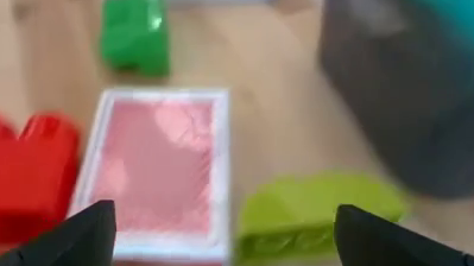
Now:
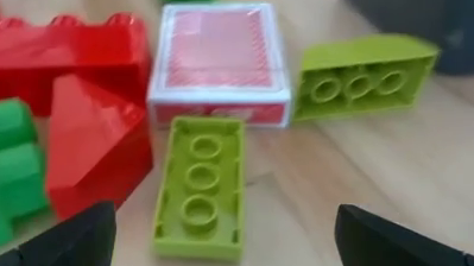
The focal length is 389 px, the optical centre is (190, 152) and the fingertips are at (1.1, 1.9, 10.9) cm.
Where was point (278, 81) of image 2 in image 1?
[217, 227]
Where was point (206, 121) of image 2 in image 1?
out of view
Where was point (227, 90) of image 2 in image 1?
[153, 245]
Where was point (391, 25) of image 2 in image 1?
[368, 124]
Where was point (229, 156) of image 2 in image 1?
out of view
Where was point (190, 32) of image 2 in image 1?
[125, 142]
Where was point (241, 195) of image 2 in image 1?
out of view
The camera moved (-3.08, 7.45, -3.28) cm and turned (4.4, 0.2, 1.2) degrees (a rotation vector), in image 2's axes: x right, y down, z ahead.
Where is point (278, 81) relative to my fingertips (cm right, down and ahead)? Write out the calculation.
Match in image 1: (217, 227)
Lens distortion: small
Corrected for the turn = (217, 227) rotated by (-4.4, -0.2, -1.2) degrees = (218, 258)
Disparity in y = 258 - 81 = 177 px
Pixels from centre = 258 - 152 = 106 px
Depth = (focal length * move down - pixels from centre * move ahead) / disparity = (389 * 7.45 - 106 * (-3.28)) / 177 = (2898.05 - (-347.68)) / 177 = 3245.73 / 177 = 18.3 cm
Right of the camera = (x - centre x) * depth / focal length = (278 - 190) * 18.3 / 389 = 4.1 cm
Down from the camera = (y - centre y) * depth / focal length = (81 - 152) * 18.3 / 389 = -3.3 cm
Offset = (right, down, depth) - fingertips = (4.1, -3.3, 18.3) - (1.1, 1.9, 10.9) = (3.0, -5.2, 7.4) cm
Between the fingers? no
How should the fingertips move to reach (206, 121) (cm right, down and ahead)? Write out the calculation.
Match in image 1: out of view, so can't triangulate
Estimated depth ~ 17.4 cm
Right of the camera = (x - centre x) * depth / focal length = (206 - 190) * 17.4 / 389 = 0.7 cm
Down from the camera = (y - centre y) * depth / focal length = (121 - 152) * 17.4 / 389 = -1.4 cm
Offset = (right, down, depth) - fingertips = (0.7, -1.4, 17.4) - (1.1, 1.9, 10.9) = (-0.4, -3.3, 6.5) cm
Between the fingers? no
